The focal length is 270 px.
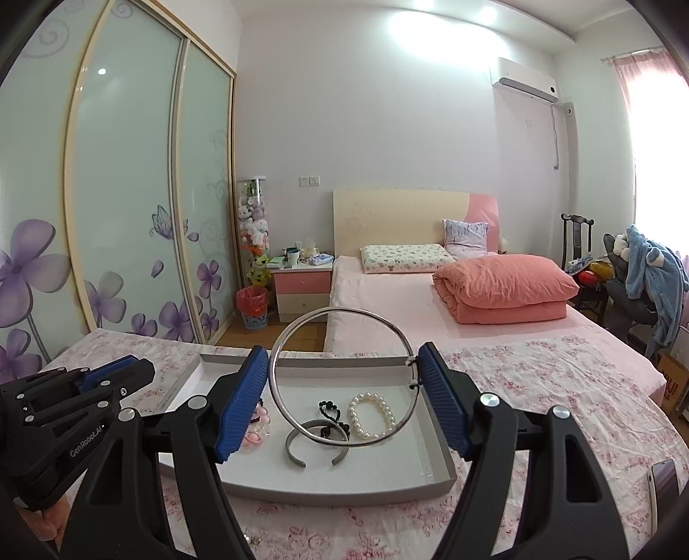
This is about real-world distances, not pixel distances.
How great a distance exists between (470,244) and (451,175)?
2.063ft

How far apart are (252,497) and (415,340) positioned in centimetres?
93.1

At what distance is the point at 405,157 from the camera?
6.728ft

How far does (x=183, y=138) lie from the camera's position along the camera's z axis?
4.229ft

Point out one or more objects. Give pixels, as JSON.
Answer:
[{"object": "silver hoop", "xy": [339, 374]}]

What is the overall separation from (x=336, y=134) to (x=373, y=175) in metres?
0.479

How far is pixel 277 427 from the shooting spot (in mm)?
275

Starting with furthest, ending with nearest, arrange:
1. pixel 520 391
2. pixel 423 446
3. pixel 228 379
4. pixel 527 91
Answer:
pixel 527 91
pixel 520 391
pixel 423 446
pixel 228 379

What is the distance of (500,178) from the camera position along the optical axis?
6.788 ft

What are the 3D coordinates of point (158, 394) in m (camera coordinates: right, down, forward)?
(-0.283, 0.174, 0.303)

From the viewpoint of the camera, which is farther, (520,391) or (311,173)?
(311,173)

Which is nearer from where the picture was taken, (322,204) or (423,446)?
(423,446)

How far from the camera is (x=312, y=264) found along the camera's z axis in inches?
80.17

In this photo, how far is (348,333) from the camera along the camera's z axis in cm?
111.1

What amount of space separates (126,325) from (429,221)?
2240 millimetres

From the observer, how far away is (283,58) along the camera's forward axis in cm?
175.5

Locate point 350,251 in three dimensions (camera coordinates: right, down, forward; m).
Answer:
(0.052, -0.238, 2.209)

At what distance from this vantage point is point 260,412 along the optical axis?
281 millimetres
